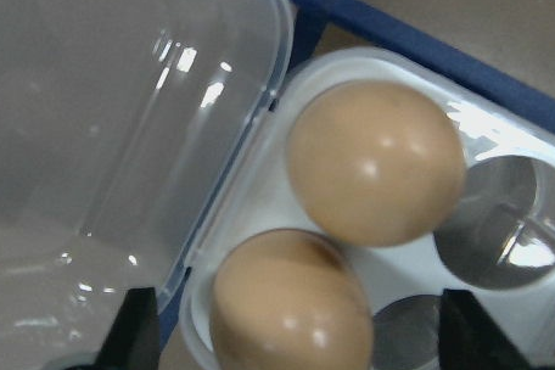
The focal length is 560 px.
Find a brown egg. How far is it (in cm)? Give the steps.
Pixel: (290, 312)
Edges: (211, 324), (371, 324)
Apparent span = 371 - 211 = 160 px
Actual span ≈ 4.0 cm
Depth = focal length · actual span / apparent span = 560 · 4.0 / 160 = 14.0 cm
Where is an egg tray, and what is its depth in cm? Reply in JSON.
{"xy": [531, 239], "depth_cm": 17.1}
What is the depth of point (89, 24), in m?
0.169
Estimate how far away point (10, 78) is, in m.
0.172
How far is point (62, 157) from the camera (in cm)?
17.6
